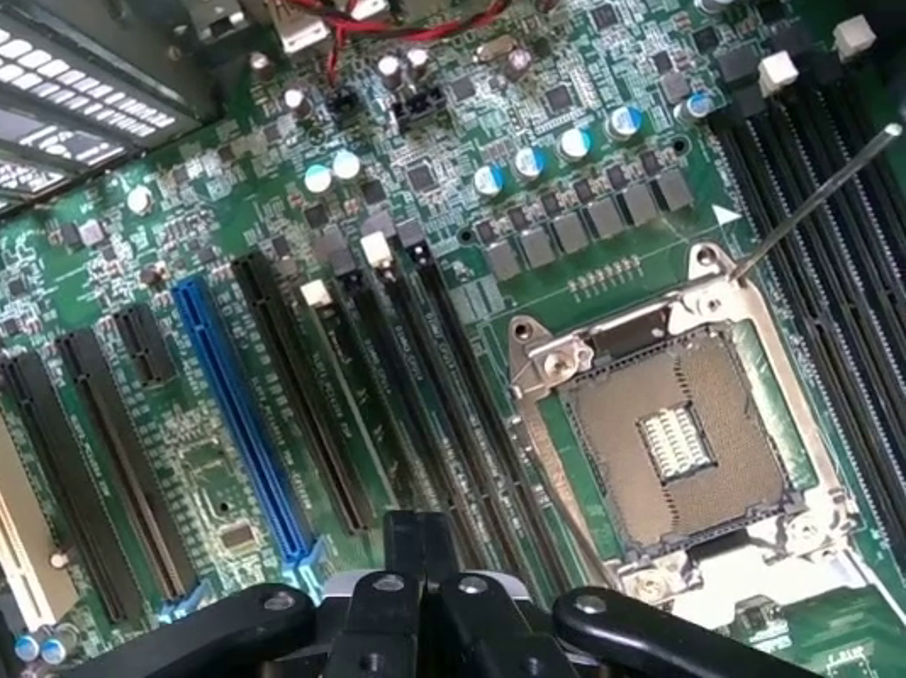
(1) 7 in of clearance, enough for the square silver processor socket near (x=677, y=450)? Return a boolean.
Solution: true
